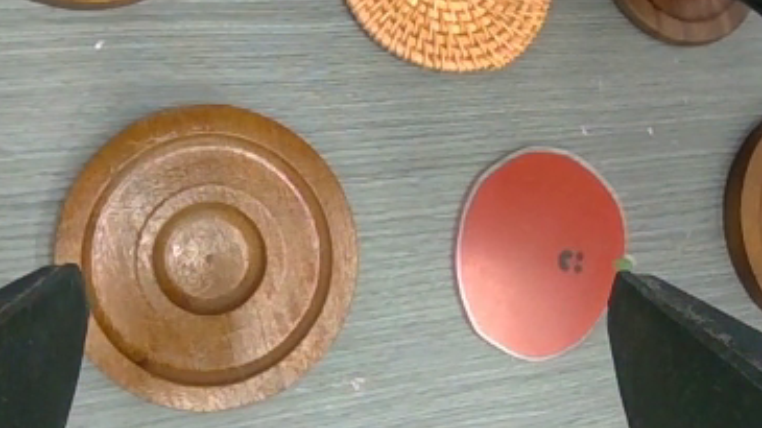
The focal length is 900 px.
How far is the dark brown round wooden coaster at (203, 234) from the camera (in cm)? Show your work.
Real size ≈ 11.0 cm
Opposite edges: (160, 112), (260, 400)
Size in the image = sqrt((260 - 160)^2 + (400 - 112)^2) = 305 px
Depth = focal length * real size / size in the image = 900 * 11.0 / 305 = 32.5 cm
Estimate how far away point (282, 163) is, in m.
0.336
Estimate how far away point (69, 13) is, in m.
0.324
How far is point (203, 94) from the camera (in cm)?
33.7
